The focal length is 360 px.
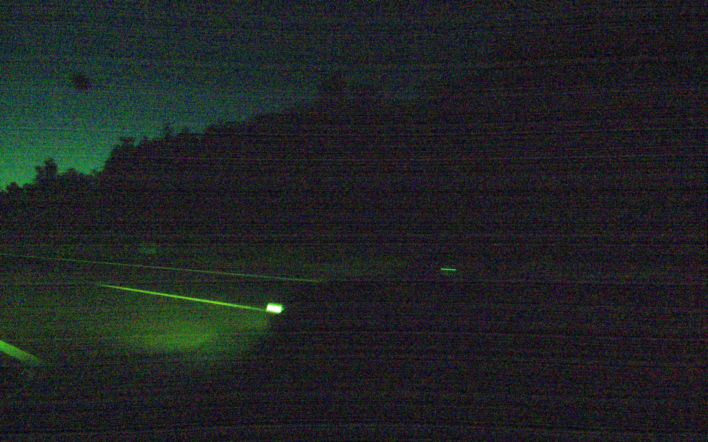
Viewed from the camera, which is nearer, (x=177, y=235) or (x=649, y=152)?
(x=649, y=152)

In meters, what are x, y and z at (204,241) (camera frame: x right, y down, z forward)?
(-9.81, 0.86, 23.60)

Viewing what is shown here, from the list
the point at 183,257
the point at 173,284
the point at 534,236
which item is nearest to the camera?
the point at 173,284

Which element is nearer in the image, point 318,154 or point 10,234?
point 318,154

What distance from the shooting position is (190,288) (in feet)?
33.0

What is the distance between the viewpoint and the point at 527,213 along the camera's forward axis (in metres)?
16.2

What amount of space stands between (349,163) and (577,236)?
15.5 metres

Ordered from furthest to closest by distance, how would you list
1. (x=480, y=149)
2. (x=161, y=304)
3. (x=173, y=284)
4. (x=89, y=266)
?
(x=480, y=149) > (x=89, y=266) > (x=173, y=284) > (x=161, y=304)

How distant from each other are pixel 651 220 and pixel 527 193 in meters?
4.65

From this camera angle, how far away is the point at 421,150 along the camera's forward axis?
2111 cm

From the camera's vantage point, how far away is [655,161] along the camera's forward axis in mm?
15715

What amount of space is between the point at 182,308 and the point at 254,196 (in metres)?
20.9

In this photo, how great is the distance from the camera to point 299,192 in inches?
1027

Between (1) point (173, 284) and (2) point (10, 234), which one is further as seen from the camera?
(2) point (10, 234)

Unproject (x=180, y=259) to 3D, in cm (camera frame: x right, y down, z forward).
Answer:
(-967, 172, 2011)

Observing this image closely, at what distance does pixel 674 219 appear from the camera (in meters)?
12.7

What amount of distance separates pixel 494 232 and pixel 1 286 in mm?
17252

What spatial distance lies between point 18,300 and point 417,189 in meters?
14.9

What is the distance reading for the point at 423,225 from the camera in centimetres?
1783

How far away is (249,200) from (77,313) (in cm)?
2108

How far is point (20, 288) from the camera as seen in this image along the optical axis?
10065 millimetres

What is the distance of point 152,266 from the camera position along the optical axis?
16.6 metres

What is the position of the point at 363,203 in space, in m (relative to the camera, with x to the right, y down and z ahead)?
(0.52, -1.28, 19.84)
